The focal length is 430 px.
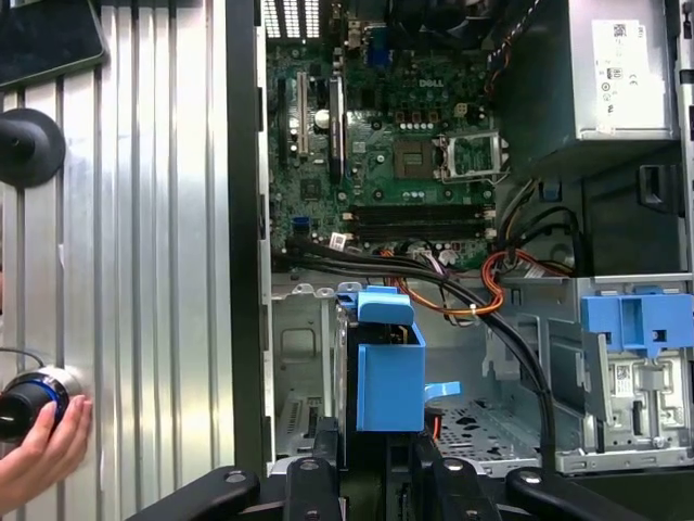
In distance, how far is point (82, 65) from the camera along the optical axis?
0.45 metres

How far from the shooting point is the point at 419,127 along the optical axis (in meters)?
0.46

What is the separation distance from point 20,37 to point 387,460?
56.8 cm

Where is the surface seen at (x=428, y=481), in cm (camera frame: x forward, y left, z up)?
(11.0, -2.1, -5.6)

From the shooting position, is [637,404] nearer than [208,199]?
Yes

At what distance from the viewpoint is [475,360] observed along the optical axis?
474 millimetres

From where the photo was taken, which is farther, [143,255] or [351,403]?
[143,255]

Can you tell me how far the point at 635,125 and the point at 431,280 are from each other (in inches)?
7.92

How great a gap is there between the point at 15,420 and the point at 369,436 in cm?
42.5

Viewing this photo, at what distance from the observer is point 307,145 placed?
1.454 ft

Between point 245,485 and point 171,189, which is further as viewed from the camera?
point 171,189

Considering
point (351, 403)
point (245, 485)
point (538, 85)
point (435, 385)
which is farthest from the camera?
point (538, 85)

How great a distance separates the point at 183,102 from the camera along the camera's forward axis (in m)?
0.46

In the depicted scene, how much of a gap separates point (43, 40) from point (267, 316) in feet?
1.35

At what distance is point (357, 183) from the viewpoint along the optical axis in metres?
0.45

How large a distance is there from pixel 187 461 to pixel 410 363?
0.42 m

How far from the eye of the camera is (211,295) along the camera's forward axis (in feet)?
1.49

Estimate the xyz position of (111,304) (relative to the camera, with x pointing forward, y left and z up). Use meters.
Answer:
(0.450, 0.250, -0.041)

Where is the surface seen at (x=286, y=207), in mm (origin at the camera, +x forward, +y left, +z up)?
(449, 63, 60)

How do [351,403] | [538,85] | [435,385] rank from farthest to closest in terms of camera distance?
1. [538,85]
2. [435,385]
3. [351,403]

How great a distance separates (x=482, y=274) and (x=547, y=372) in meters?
0.11

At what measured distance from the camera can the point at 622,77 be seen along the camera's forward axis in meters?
0.33

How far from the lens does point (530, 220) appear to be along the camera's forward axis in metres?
0.45
